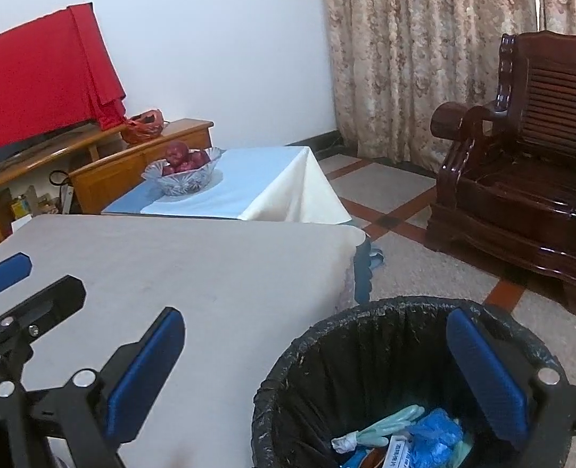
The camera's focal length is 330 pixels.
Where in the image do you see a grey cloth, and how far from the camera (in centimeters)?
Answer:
(182, 273), 60.1 centimeters
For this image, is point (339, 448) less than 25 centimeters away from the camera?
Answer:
No
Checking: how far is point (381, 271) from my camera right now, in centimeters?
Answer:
129.1 centimeters
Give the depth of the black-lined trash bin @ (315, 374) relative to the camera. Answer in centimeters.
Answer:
38.4 centimeters
